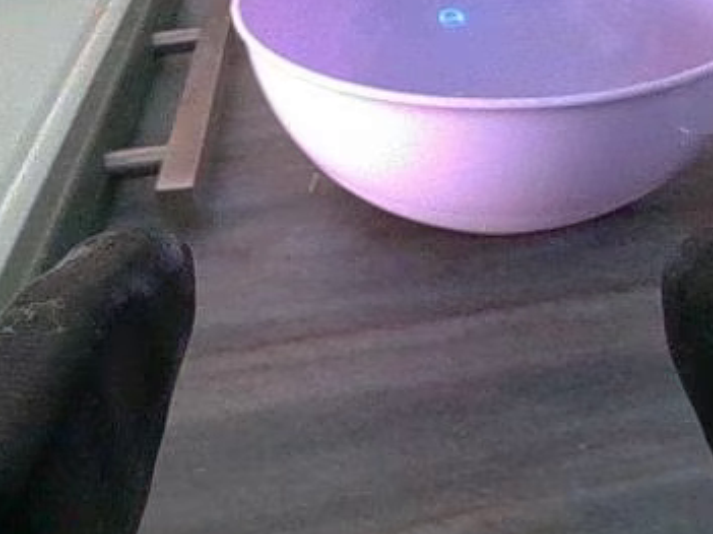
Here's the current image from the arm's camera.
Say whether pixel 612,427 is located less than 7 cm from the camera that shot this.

Nope.

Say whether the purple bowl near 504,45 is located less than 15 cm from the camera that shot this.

Nope.

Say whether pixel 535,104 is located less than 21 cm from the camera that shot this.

Yep.

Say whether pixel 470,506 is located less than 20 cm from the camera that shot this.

Yep.

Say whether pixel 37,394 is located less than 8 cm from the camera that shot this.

Yep.

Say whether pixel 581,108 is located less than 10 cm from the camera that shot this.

Nope.

